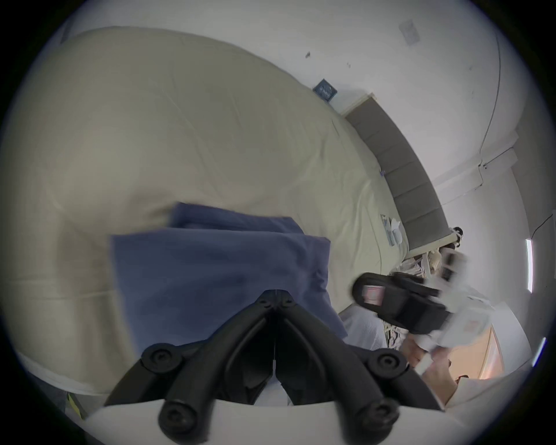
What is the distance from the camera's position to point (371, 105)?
2.969 feet

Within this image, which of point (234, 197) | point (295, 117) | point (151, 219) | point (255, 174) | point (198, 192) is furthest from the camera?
point (295, 117)

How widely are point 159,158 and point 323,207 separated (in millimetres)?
288

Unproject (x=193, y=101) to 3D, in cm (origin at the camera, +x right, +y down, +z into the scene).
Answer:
(-13.7, -19.7, 19.5)

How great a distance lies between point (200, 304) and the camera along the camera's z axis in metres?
0.129

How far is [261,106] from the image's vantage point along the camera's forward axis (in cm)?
31.4

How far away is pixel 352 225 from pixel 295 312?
0.360 meters

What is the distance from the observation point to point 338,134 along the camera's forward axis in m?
0.632

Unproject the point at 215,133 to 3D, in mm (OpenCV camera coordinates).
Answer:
(-91, -130, 204)

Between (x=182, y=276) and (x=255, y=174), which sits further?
(x=255, y=174)

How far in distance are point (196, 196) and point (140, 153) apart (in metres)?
0.087

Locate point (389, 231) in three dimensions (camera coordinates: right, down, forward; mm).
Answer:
(499, 39, 628)

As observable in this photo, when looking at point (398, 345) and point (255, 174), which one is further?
point (398, 345)

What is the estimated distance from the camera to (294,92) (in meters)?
0.539

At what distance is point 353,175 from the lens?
0.531 meters

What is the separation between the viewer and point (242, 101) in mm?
276

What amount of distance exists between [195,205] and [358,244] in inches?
14.52

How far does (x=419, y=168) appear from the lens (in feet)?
2.323

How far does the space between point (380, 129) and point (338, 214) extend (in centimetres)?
99.7

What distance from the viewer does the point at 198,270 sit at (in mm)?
139

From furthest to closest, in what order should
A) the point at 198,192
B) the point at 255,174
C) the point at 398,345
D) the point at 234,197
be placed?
the point at 398,345, the point at 255,174, the point at 234,197, the point at 198,192

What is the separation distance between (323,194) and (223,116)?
248 mm

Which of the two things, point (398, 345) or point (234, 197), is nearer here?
point (234, 197)
